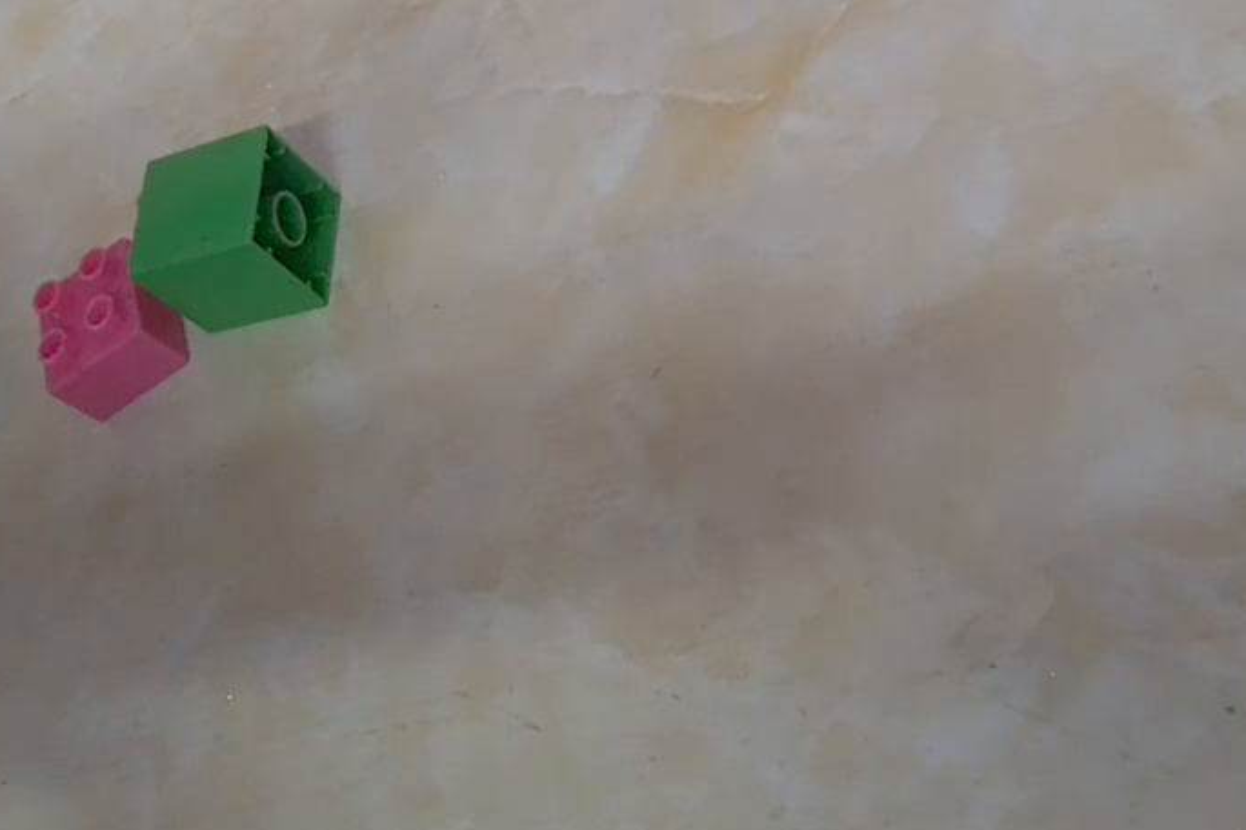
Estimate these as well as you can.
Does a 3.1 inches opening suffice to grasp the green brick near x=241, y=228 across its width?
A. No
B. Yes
B.
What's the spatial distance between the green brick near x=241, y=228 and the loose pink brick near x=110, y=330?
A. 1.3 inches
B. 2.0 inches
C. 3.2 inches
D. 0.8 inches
B.
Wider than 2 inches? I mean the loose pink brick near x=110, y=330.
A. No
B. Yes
A.
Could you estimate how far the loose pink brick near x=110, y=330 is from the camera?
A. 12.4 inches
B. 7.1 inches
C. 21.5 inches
A.
